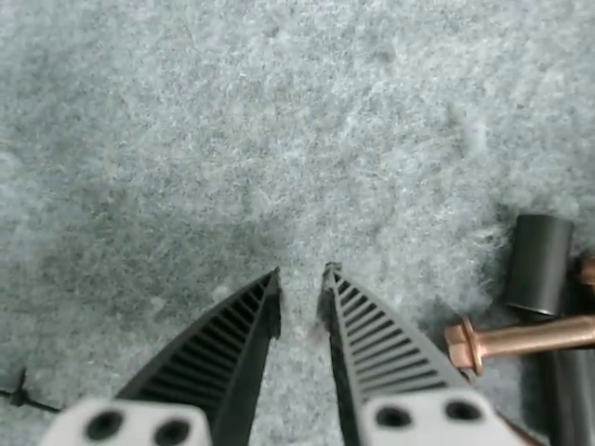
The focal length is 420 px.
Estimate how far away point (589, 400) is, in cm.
13.2
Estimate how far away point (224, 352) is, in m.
0.098
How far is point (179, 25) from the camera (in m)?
0.174
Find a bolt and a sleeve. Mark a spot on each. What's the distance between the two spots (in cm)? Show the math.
Bolt: at (522, 339), depth ≈ 13.5 cm
Sleeve: at (539, 265), depth ≈ 13.9 cm
Gap across the image ≈ 2.5 cm
Depth gap = 13.9 − 13.5 = 0.4 cm
Distance = √(gap across the image² + depth gap²) = √(2.5² + 0.4²) = 2.5 cm
